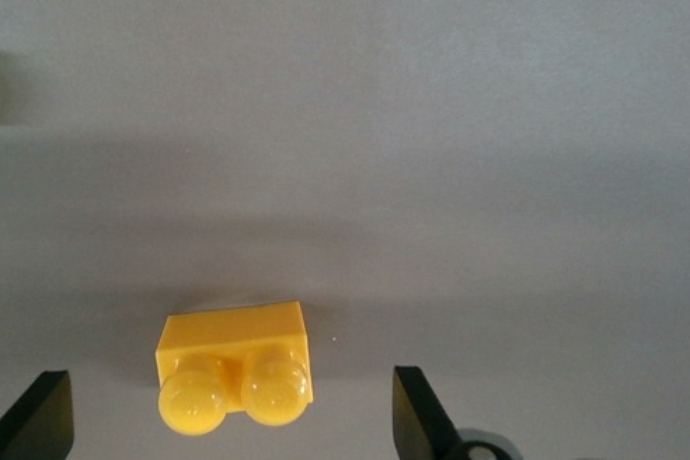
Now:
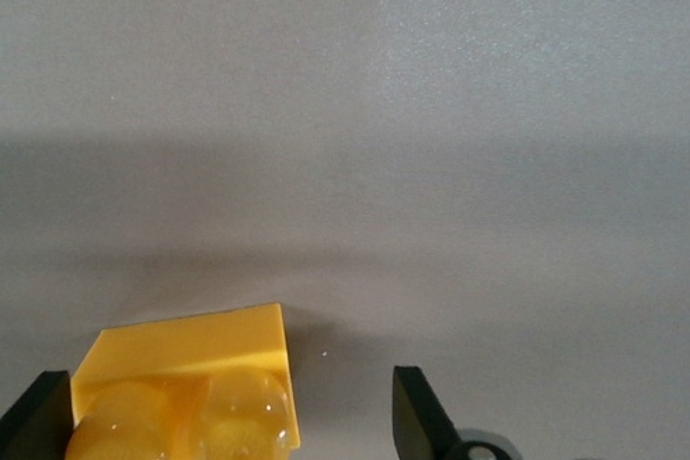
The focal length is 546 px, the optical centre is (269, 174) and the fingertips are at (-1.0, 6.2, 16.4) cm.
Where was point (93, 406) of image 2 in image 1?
[172, 367]
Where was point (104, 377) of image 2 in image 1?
[176, 347]
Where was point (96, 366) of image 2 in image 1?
[170, 339]
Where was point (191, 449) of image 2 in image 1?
[241, 398]
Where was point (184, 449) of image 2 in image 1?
[237, 398]
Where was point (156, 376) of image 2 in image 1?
[213, 347]
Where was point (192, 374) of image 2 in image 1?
[238, 347]
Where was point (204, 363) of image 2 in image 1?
[246, 341]
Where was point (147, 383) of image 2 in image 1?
[208, 353]
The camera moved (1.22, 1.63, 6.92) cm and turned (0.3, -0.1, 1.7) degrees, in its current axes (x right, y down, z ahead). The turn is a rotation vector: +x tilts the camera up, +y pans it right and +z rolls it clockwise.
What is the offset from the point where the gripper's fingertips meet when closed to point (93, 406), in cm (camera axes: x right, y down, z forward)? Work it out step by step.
In image 1: (172, 367)
Lens distortion: small
Corrected for the turn = (172, 367) rotated by (-0.3, 0.1, -1.7) degrees = (179, 373)
Disparity in x = 179 − 93 = 86 px
Pixels from centre = 179 − 269 = -90 px
Depth = (focal length × move right − pixels from centre × move ahead) ÷ disparity = (546 × 1.22 − (-90) × 6.92) ÷ 86 = (666.12 − (-622.8)) ÷ 86 = 1288.92 ÷ 86 = 15.0 cm
Right of the camera = (x − centre x) × depth ÷ focal length = (93 − 269) × 15.0 ÷ 546 = -4.8 cm
Down from the camera = (y − centre y) × depth ÷ focal length = (406 − 174) × 15.0 ÷ 546 = 6.4 cm
From the fingertips = (right, down, depth) − fingertips = (-4.8, 6.4, 15.0) − (-1.0, 6.2, 16.4) = (-3.8, 0.2, -1.4) cm
Would the fingertips close on that exact spot? maybe
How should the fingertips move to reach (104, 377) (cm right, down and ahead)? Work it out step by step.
In image 1: (176, 347)
Lens distortion: small
Corrected for the turn = (176, 347) rotated by (-0.3, 0.1, -1.7) degrees = (182, 353)
Disparity in x = 182 − 104 = 78 px
Pixels from centre = 182 − 269 = -87 px
Depth = (focal length × move right − pixels from centre × move ahead) ÷ disparity = (546 × 1.22 − (-87) × 6.92) ÷ 78 = (666.12 − (-602.04)) ÷ 78 = 1268.16 ÷ 78 = 16.3 cm
Right of the camera = (x − centre x) × depth ÷ focal length = (104 − 269) × 16.3 ÷ 546 = -4.9 cm
Down from the camera = (y − centre y) × depth ÷ focal length = (377 − 174) × 16.3 ÷ 546 = 6.1 cm
From the fingertips = (right, down, depth) − fingertips = (-4.9, 6.1, 16.3) − (-1.0, 6.2, 16.4) = (-3.9, -0.1, -0.1) cm
Would the fingertips close on that exact spot? maybe
